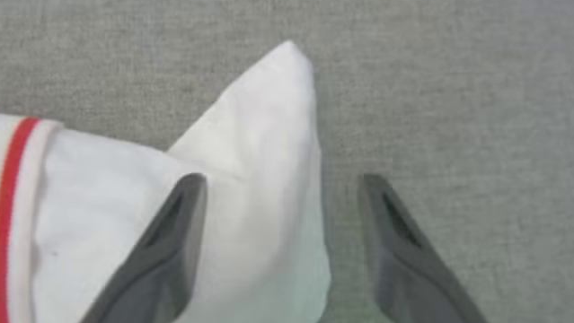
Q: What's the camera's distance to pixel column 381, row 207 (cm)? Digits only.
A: 9.6
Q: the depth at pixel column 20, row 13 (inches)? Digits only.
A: 5.4
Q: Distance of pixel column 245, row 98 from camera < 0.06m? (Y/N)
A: N
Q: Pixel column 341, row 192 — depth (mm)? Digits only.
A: 135
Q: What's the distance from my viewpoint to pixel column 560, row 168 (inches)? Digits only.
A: 5.8
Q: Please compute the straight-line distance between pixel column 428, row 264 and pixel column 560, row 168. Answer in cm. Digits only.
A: 9.4
